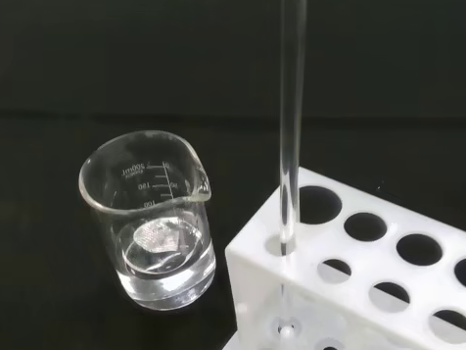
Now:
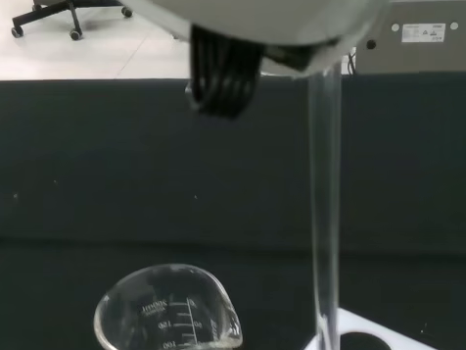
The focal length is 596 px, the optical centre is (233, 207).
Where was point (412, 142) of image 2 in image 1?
[383, 9]
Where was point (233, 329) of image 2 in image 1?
[203, 186]
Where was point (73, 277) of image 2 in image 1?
[57, 148]
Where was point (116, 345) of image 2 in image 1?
[100, 202]
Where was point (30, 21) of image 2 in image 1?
out of view
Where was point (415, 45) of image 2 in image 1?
out of view
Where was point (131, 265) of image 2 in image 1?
[111, 136]
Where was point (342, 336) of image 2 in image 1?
[300, 189]
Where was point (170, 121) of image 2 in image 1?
out of view
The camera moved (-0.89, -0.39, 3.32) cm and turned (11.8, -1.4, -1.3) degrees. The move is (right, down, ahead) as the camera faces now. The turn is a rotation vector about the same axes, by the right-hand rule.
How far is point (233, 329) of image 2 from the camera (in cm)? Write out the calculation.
Match in image 1: (203, 186)
Lens distortion: small
Without the rotation = (203, 186) rotated by (-11.8, 1.4, 1.3) degrees = (216, 309)
Shift in y = 309 - 329 = -20 px
Pixels from centre = 309 - 207 = 102 px
Depth = (focal length * move down - pixels from centre * move ahead) / shift = (596 * (-0.39) - 102 * 3.32) / (-20) = (-232.44 - 338.64) / (-20) = -571.08 / (-20) = 28.6 cm
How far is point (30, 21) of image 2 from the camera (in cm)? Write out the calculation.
Match in image 1: out of view, so can't triangulate
Estimated depth ≈ 325.7 cm
